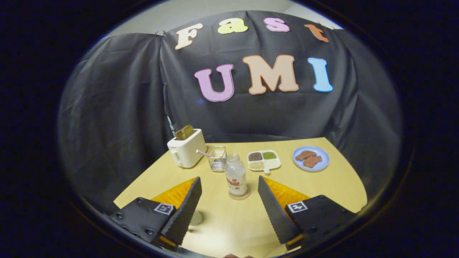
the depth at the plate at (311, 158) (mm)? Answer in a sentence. In this image, the depth of the plate at (311, 158) is roughly 463 mm.
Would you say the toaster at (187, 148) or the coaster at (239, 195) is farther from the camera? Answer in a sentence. Between the toaster at (187, 148) and the coaster at (239, 195), the more distant from the lens is the toaster.
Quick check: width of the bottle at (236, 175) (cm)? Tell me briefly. In reality, the bottle at (236, 175) is 5.9 cm wide.
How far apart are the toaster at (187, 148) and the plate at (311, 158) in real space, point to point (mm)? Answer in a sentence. Going straight from the toaster at (187, 148) to the plate at (311, 158) covers 613 mm.
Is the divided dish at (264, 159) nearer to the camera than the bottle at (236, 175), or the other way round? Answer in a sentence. Measured from the camera, the closer of the bottle at (236, 175) and the divided dish at (264, 159) is the bottle.
